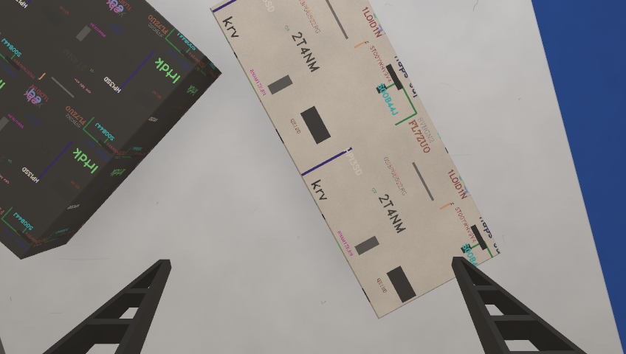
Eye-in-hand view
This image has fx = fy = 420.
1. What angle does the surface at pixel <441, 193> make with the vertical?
Roughly 90°
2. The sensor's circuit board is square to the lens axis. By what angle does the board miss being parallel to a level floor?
Roughly 2°
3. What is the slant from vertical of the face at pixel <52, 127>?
Roughly 90°
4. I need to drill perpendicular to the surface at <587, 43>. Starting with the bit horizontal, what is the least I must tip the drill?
Roughly 90°
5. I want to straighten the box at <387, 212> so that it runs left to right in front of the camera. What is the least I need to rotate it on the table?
Roughly 62°
